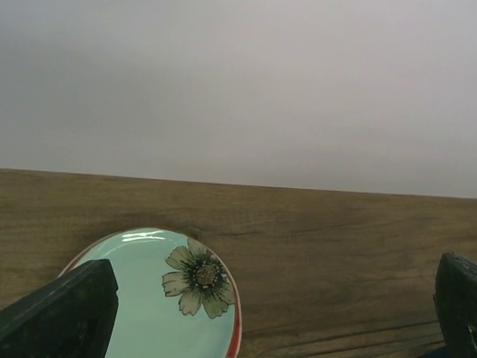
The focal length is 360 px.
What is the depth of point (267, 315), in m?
0.48
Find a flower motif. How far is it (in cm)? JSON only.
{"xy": [200, 280], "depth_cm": 45.0}
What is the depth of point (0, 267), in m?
0.40
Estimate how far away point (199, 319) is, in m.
0.42
